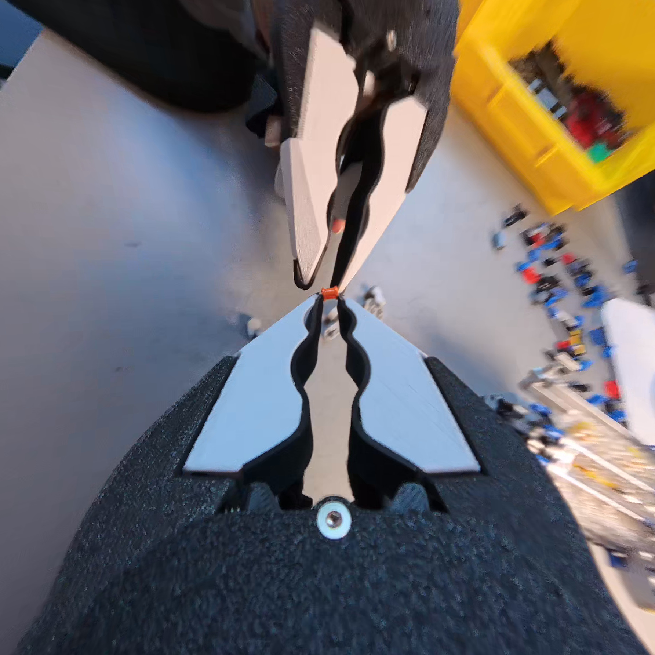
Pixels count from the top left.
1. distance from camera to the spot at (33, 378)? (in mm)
141mm.
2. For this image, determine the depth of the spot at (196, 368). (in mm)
165mm.
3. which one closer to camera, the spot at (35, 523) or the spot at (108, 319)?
The spot at (35, 523).
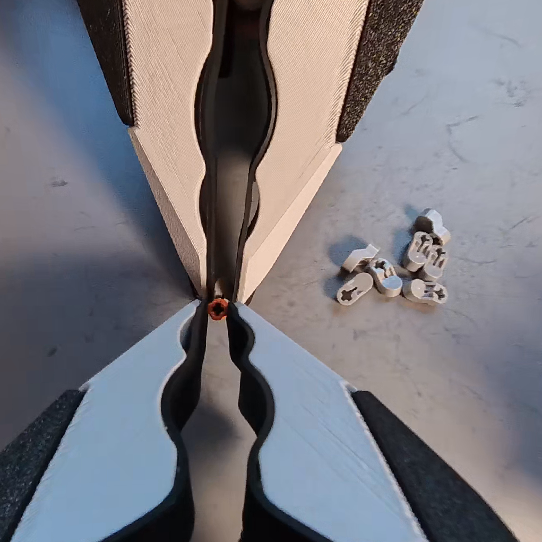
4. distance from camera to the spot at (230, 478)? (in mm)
144mm.
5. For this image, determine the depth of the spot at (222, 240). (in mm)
180mm.
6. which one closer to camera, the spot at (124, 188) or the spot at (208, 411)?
The spot at (208, 411).
